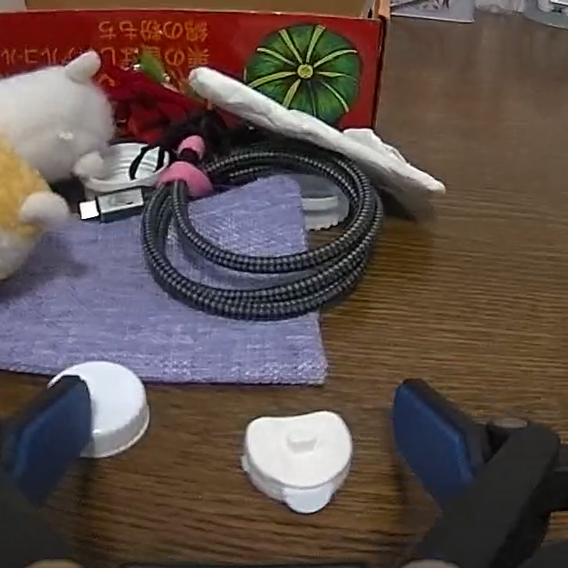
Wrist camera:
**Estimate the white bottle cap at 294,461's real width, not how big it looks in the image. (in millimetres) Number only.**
27

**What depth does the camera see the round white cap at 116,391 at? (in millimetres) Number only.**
170

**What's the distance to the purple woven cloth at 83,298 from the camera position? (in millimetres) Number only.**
212

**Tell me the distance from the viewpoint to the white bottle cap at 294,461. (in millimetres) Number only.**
151

